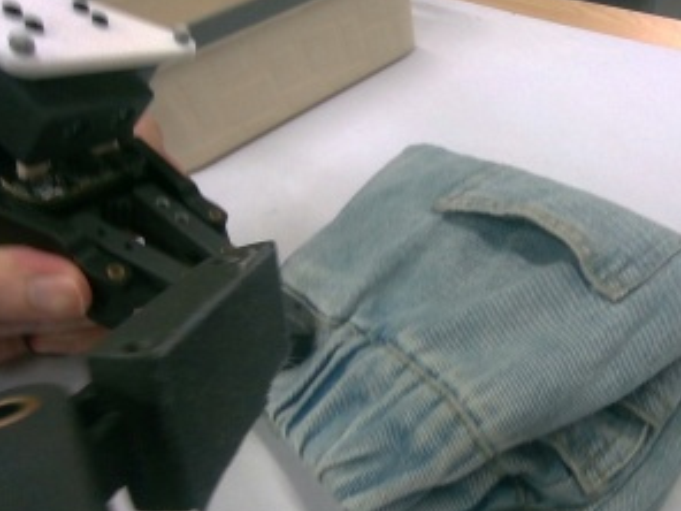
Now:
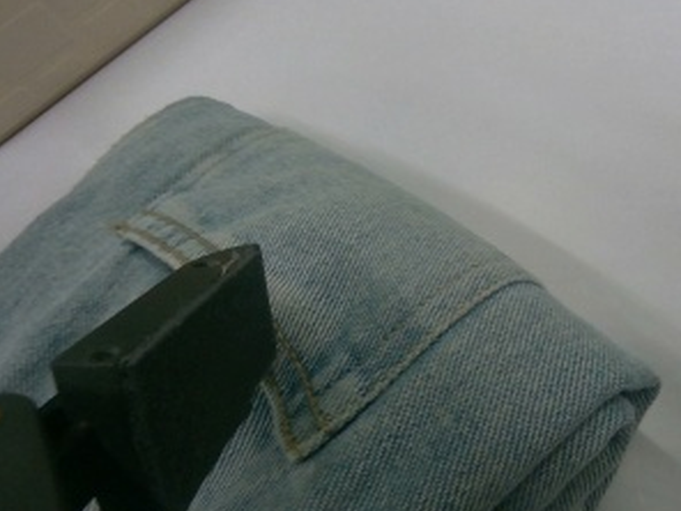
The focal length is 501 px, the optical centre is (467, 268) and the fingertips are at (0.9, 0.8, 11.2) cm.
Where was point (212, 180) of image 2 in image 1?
[492, 185]
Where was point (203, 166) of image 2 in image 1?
[476, 178]
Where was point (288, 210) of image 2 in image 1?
[565, 199]
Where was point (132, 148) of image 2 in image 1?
[415, 165]
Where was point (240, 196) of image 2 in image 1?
[524, 191]
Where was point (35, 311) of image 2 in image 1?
[375, 246]
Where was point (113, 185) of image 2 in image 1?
[418, 182]
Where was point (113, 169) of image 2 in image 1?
[412, 174]
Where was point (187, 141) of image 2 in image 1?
[457, 164]
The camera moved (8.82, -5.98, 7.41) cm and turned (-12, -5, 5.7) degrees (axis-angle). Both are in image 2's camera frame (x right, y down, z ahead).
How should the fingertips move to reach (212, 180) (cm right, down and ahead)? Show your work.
Same point in image 1: (492, 185)
Lens distortion: small
Corrected for the turn = (492, 185) rotated by (12, 5, -5.7) degrees = (525, 66)
Disparity in x = 525 - 212 = 313 px
Pixels from centre = 525 - 467 = 58 px
Depth = (focal length * move right - pixels from centre * move ahead) / disparity = (501 * 8.82 - 58 * 7.41) / 313 = (4418.82 - 429.78) / 313 = 3989.04 / 313 = 12.7 cm
Right of the camera = (x - centre x) * depth / focal length = (212 - 467) * 12.7 / 501 = -6.5 cm
Down from the camera = (y - centre y) * depth / focal length = (180 - 268) * 12.7 / 501 = -2.2 cm
From the fingertips = (right, down, depth) - fingertips = (-6.5, -2.2, 12.7) - (0.9, 0.8, 11.2) = (-7.4, -3.0, 1.5) cm
Between the fingers? no
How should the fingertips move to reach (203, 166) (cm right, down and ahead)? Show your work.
Same point in image 1: (476, 178)
Lens distortion: small
Corrected for the turn = (476, 178) rotated by (12, 5, -5.7) degrees = (507, 60)
Disparity in x = 507 - 203 = 304 px
Pixels from centre = 507 - 467 = 40 px
Depth = (focal length * move right - pixels from centre * move ahead) / disparity = (501 * 8.82 - 40 * 7.41) / 304 = (4418.82 - 296.4) / 304 = 4122.42 / 304 = 13.6 cm
Right of the camera = (x - centre x) * depth / focal length = (203 - 467) * 13.6 / 501 = -7.2 cm
Down from the camera = (y - centre y) * depth / focal length = (166 - 268) * 13.6 / 501 = -2.8 cm
From the fingertips = (right, down, depth) - fingertips = (-7.2, -2.8, 13.6) - (0.9, 0.8, 11.2) = (-8.1, -3.6, 2.4) cm
Between the fingers? no
